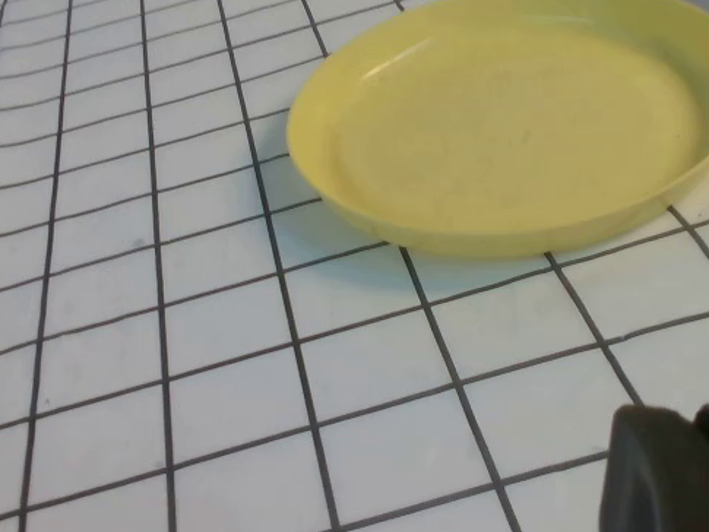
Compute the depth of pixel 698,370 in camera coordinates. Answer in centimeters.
around 27.2 cm
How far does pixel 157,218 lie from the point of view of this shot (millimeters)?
around 389 mm
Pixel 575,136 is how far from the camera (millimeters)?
around 366 mm
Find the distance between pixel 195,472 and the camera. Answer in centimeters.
around 28.1 cm
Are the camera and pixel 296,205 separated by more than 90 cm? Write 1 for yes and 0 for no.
0
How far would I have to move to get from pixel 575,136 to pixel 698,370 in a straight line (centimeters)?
around 12.7 cm
